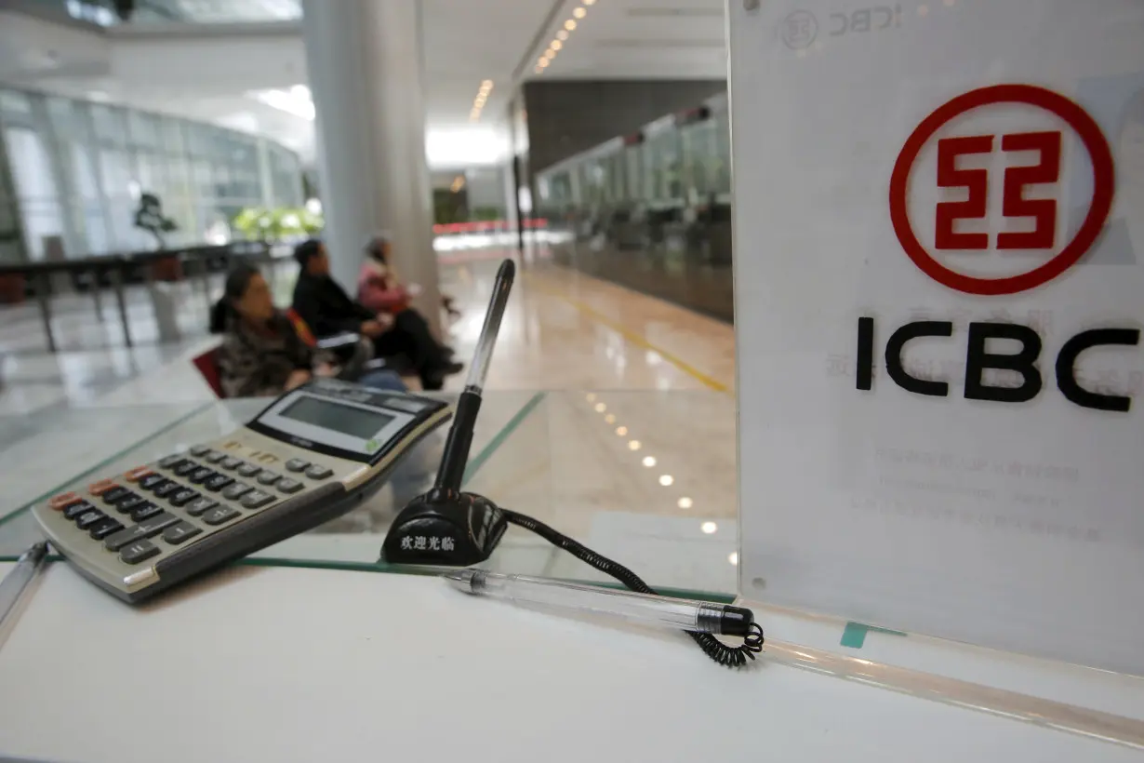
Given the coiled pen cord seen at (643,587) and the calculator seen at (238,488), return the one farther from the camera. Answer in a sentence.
Comparing how far the coiled pen cord seen at (643,587) and the calculator seen at (238,488) are from the camera, the farther is the calculator.
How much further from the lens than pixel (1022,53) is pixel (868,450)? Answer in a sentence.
Pixel (868,450) sits deeper in the scene than pixel (1022,53), by 47 millimeters.
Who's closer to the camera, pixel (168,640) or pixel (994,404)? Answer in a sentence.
Checking pixel (168,640) against pixel (994,404), the one with less depth is pixel (994,404).
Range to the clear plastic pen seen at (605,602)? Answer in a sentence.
The camera sees the clear plastic pen seen at (605,602) at a depth of 383 millimeters.
